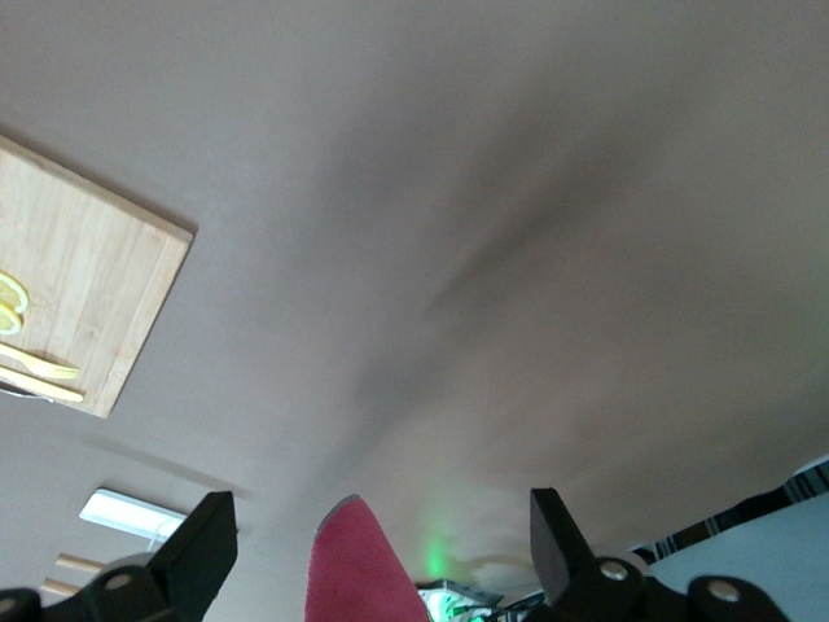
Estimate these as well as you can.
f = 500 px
> how far left right up down to get on the wooden board at x=96, y=259
Jog 11.3 inches to the left and 2.9 inches up.
> How far ahead of the fingertips, along the gripper's axis, is the wooden board at x=96, y=259?
Roughly 12.4 inches.
